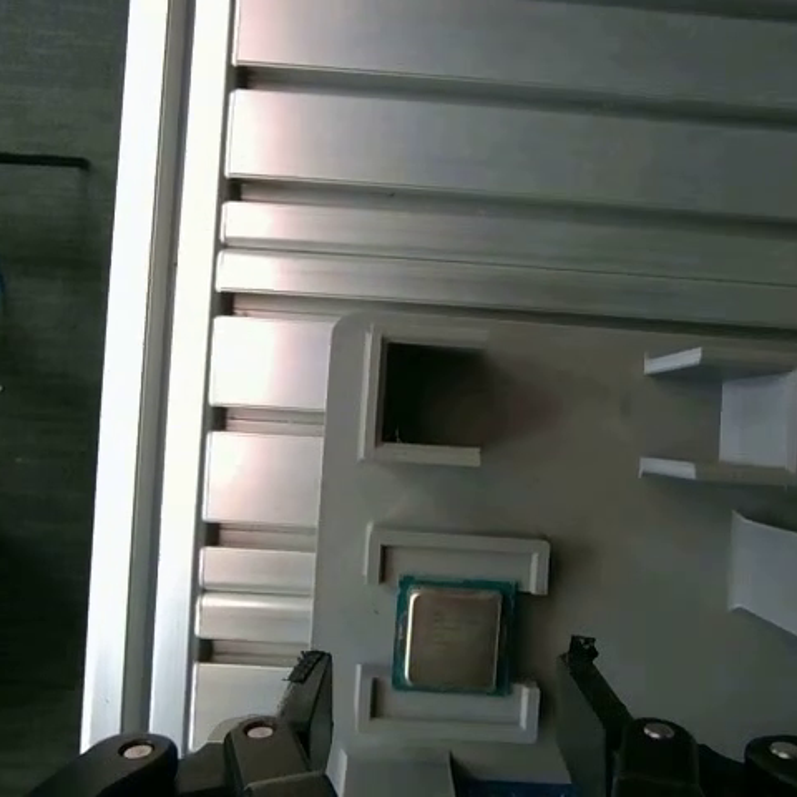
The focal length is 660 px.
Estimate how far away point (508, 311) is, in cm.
23.1
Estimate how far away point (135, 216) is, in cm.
22.5
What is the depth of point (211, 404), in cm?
22.7
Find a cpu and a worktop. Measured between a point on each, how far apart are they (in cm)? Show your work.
Cpu: at (452, 635), depth ≈ 20.6 cm
Worktop: at (542, 168), depth ≈ 23.0 cm
Gap across the image ≈ 15.9 cm
Depth gap = 23.0 - 20.6 = 2.4 cm
Distance = √(gap across the image² + depth gap²) = √(15.9² + 2.4²) = 16.1 cm
